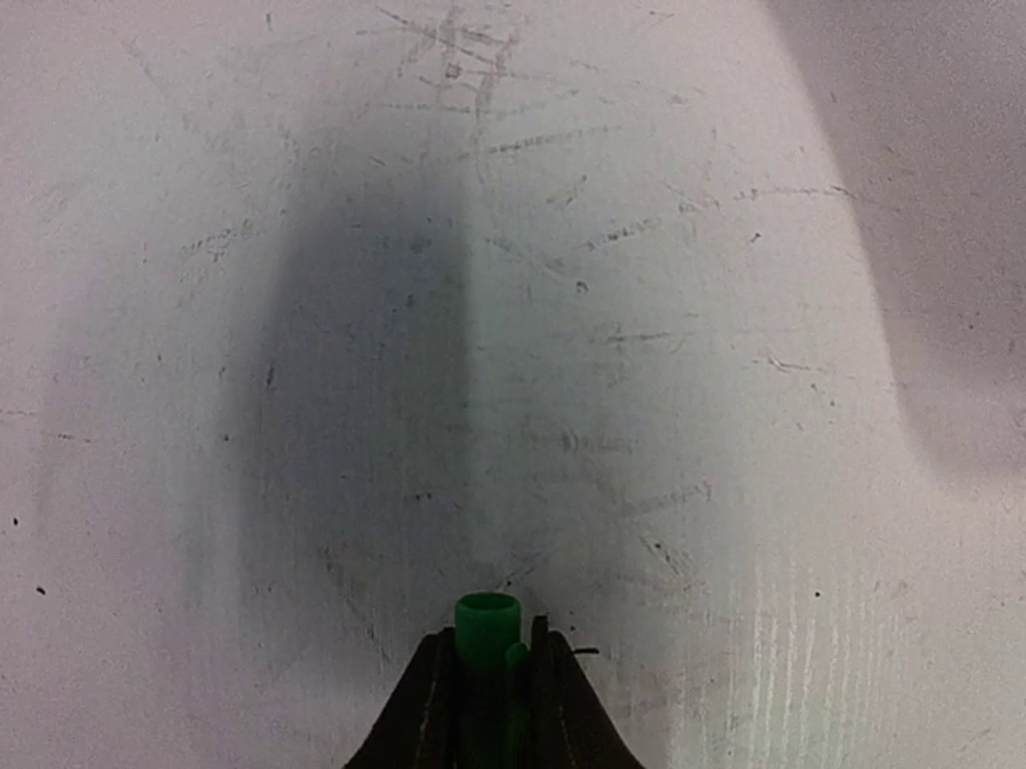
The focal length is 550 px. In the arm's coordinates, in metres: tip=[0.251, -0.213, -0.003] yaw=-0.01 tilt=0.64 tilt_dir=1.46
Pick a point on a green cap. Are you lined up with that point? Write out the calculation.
Green cap: at (486, 622)
Where the gripper would land if it went straight down: (500, 650)
Offset right in the picture ≈ -0.003 m
Offset up in the picture ≈ 0.009 m
Picture right, in the arm's axes = (cos(yaw), sin(yaw)) = (cos(-0.01), sin(-0.01)) = (1.000, -0.010)
Picture up, in the arm's axes = (-sin(yaw), cos(yaw)) = (0.010, 1.000)
Move = offset right · picture right + offset up · picture up = -0.003 · (1.000, -0.010) + 0.009 · (0.010, 1.000) = (-0.003, 0.009) m
New position = tip + move = (0.251, -0.213) + (-0.003, 0.009) = (0.248, -0.204) m
Length of the move = √((-0.003)² + 0.009²) = 0.009 m
Lined up (within 0.02 m)? 0.009 < 0.02, so yes
